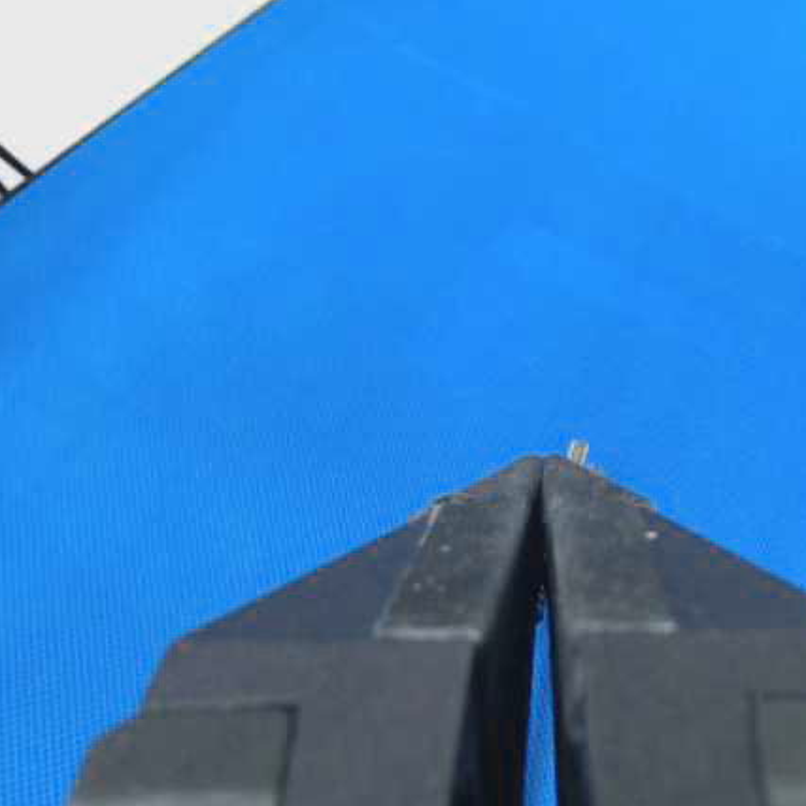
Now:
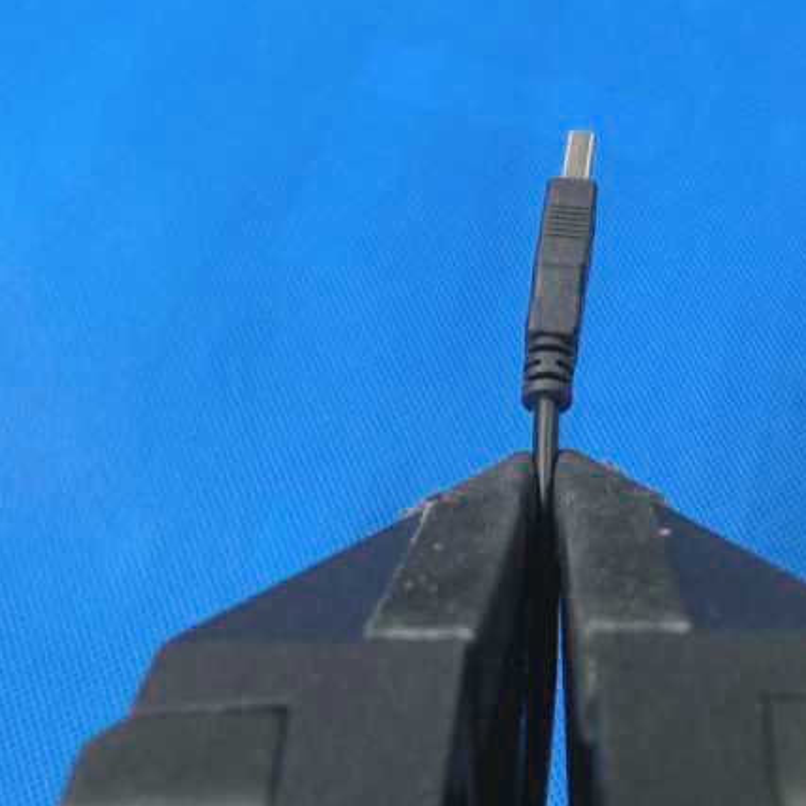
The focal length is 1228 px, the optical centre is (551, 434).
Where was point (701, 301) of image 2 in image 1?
[750, 475]
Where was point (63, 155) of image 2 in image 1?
[243, 245]
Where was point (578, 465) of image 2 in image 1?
moved
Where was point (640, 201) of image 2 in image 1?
[711, 388]
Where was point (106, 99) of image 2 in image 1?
[286, 212]
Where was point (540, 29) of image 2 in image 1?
[647, 244]
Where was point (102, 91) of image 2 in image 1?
[284, 206]
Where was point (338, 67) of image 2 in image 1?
[480, 233]
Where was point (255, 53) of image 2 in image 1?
[414, 208]
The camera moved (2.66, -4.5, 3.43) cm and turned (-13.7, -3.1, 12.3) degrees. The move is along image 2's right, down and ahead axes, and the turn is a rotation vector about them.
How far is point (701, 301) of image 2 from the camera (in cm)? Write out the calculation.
In image 1: (750, 475)
Lens distortion: small
Without the rotation = (750, 475) rotated by (13.7, 3.1, -12.3) degrees = (797, 126)
Shift in y = 126 - 301 = -175 px
Pixels from centre = 126 - 434 = -308 px
Depth = (focal length · move down - pixels from centre · move ahead) / shift = (1228 · (-4.5) - (-308) · 3.43) / (-175) = (-5526 - (-1056.44)) / (-175) = -4469.56 / (-175) = 25.5 cm
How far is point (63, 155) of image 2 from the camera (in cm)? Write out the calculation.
In image 1: (243, 245)
Lens distortion: small
Without the rotation = (243, 245) rotated by (13.7, 3.1, -12.3) degrees = (229, 3)
Shift in x = 229 - 63 = 166 px
Pixels from centre = 229 - 551 = -322 px
Depth = (focal length · move right - pixels from centre · move ahead) / shift = (1228 · 2.66 - (-322) · 3.43) / 166 = (3266.48 - (-1104.46)) / 166 = 4370.94 / 166 = 26.3 cm
